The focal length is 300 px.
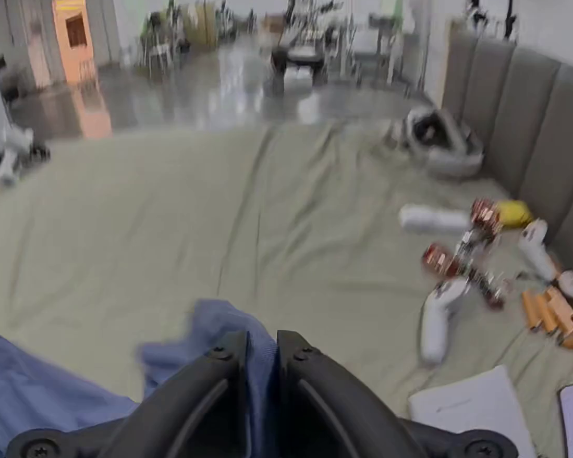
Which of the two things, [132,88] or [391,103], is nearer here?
[391,103]

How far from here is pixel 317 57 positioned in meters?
3.403

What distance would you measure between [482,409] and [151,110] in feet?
11.080

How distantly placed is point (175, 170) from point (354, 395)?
0.703 meters

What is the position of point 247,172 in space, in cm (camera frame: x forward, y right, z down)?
(66.4, -8.9, -12.9)

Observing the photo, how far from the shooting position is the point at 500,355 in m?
0.317

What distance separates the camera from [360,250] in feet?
1.559

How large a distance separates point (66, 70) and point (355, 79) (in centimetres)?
658.1

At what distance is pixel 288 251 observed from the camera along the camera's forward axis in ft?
1.564

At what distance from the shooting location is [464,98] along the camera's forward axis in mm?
715

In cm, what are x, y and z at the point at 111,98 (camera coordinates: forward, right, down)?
(350.9, -250.7, -188.7)

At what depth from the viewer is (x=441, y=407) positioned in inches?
10.82

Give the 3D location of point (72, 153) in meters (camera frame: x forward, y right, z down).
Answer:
(0.815, -0.730, -0.252)

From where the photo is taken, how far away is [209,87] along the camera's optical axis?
11.188 feet

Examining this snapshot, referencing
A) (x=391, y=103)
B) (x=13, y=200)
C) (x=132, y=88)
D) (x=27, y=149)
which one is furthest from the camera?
(x=132, y=88)

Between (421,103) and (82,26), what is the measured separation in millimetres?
7060

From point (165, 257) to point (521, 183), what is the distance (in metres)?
0.752

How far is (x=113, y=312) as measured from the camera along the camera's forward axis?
37.3 cm

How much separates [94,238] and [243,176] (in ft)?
1.135

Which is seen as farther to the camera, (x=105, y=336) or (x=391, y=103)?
(x=391, y=103)

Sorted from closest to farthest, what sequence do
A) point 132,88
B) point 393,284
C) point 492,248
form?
point 393,284 < point 492,248 < point 132,88

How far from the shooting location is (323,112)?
247.4 centimetres

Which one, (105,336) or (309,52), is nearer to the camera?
(105,336)
